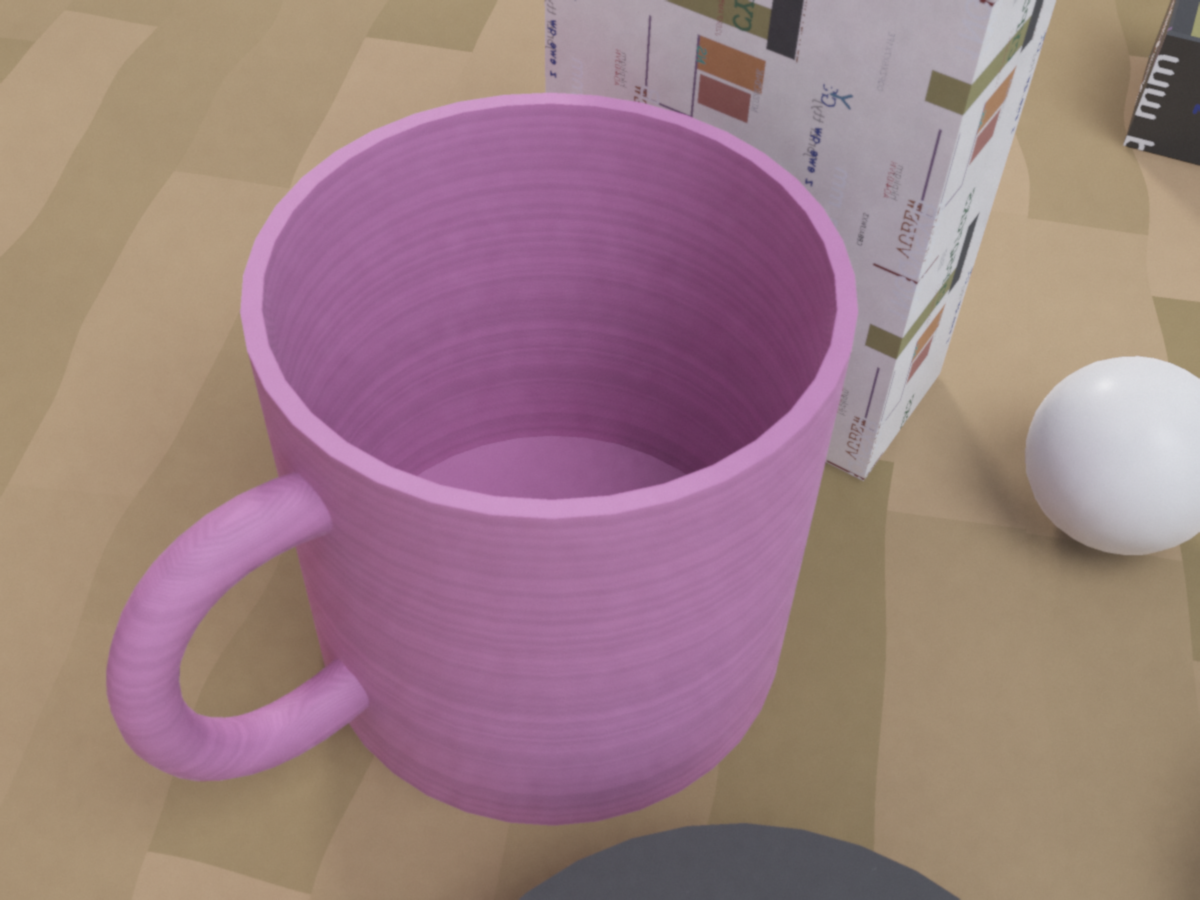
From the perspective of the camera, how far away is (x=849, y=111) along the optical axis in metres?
0.235

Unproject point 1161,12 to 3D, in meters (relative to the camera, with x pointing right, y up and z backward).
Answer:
(0.171, 0.133, -0.418)

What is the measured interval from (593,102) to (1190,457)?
12.9 cm

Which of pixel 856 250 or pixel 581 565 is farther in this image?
pixel 856 250

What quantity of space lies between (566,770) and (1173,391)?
0.136 metres

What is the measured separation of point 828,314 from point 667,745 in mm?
77

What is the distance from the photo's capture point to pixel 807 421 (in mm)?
187

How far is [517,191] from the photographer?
245mm

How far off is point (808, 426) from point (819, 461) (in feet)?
0.062

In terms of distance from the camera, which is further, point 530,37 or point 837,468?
point 530,37

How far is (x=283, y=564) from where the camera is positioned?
27.8 centimetres

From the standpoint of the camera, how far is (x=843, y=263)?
207mm

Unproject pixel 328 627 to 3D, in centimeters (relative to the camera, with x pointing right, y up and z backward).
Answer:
(-4.5, -3.0, -22.9)

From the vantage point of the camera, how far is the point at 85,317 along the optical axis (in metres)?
0.323

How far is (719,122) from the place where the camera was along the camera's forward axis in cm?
25.4

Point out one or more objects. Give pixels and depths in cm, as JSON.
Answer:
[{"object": "mug", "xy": [530, 376], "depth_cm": 28.2}]

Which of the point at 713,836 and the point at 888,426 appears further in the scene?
the point at 888,426

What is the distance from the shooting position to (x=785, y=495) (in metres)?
0.196
